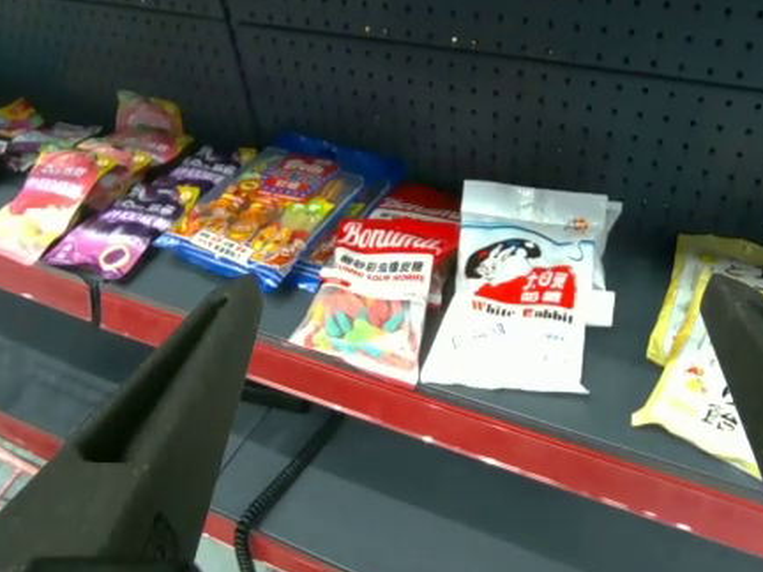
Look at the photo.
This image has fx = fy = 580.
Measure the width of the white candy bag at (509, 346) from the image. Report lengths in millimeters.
118 mm
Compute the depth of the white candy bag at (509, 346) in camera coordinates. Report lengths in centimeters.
49.8 cm
